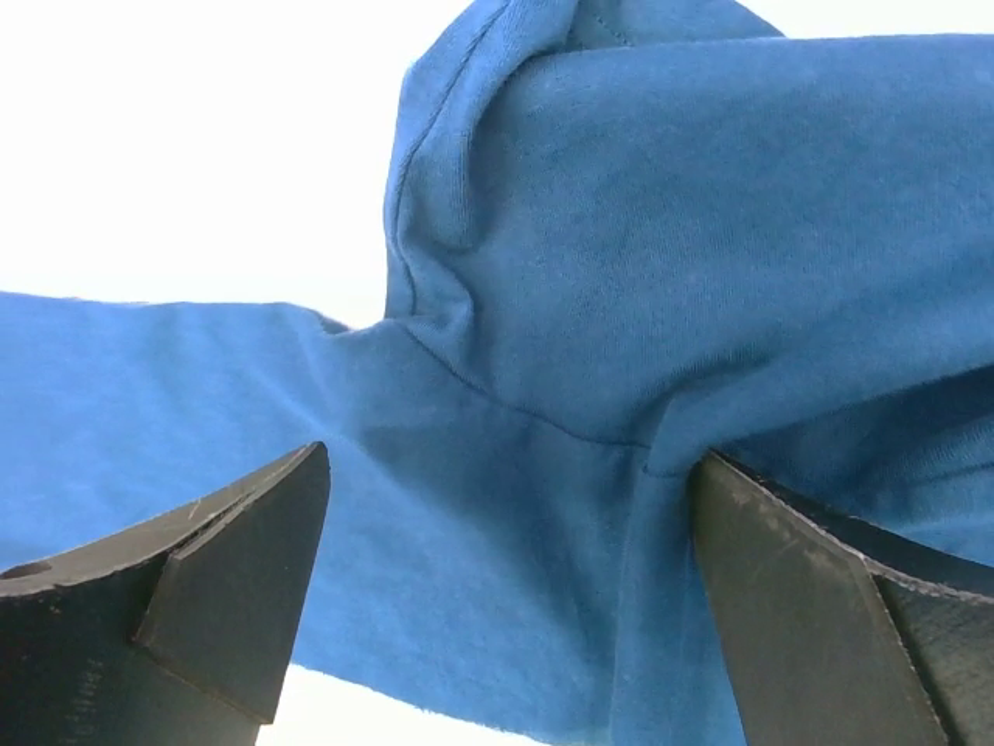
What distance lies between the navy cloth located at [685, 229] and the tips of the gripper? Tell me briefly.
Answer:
About 0.07m from the navy cloth located at [685, 229].
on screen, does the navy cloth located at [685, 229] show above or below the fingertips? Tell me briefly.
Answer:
In the shot, the navy cloth located at [685, 229] is above the fingertips.
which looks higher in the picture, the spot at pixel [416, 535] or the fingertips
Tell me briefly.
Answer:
The fingertips are higher in the picture.
